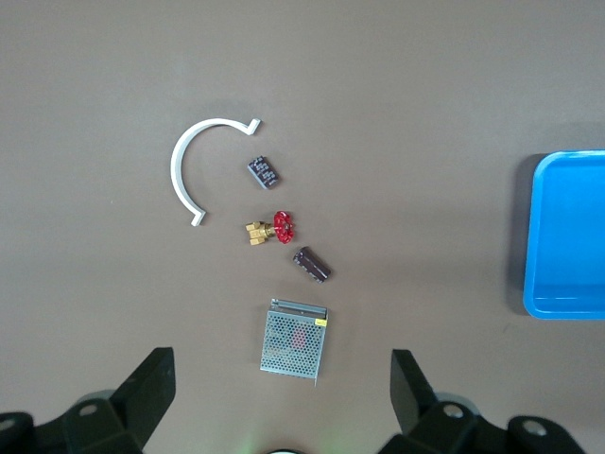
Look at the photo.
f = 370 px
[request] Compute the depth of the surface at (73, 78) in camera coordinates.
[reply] About 58.7 centimetres from the camera.
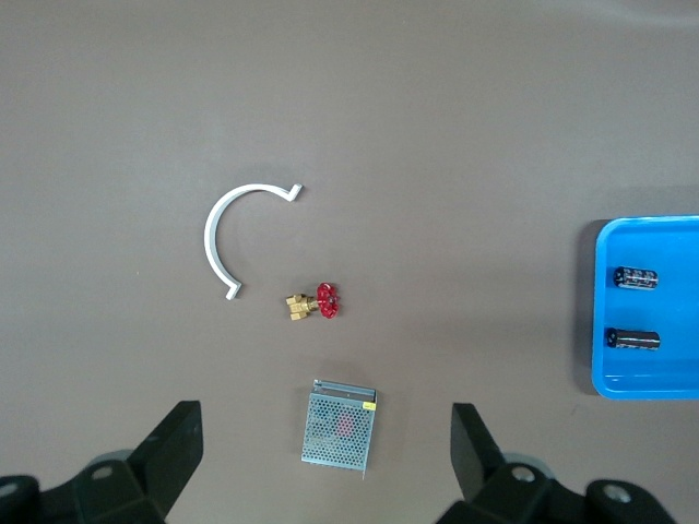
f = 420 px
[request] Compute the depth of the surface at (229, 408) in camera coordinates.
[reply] About 67.2 centimetres from the camera.
